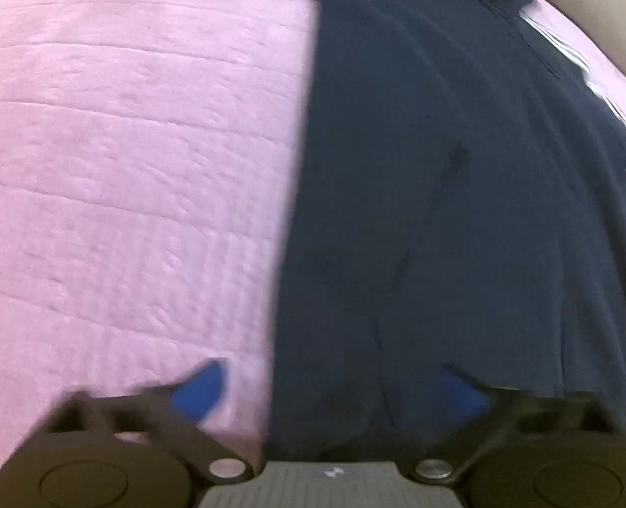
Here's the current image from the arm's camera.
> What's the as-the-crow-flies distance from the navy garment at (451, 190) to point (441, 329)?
10.4 cm
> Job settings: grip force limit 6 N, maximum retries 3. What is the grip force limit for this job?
6 N
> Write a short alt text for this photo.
A gripper with blue-tipped fingers is open above dark navy cloth spread on a pink quilted surface.
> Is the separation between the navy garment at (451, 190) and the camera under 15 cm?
No
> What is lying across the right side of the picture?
It is a piece of dark navy fabric that looks like a garment.
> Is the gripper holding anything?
No, its fingers are open with nothing held between them.
